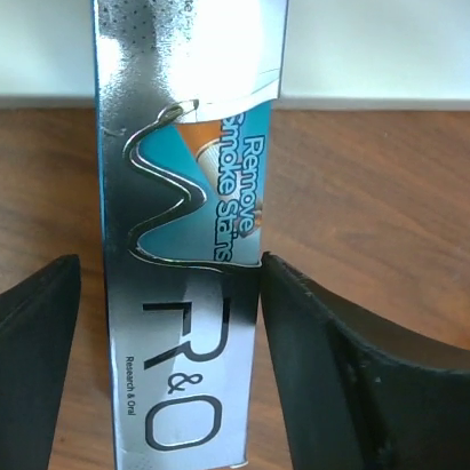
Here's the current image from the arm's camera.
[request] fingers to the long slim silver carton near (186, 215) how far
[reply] 1.2 in
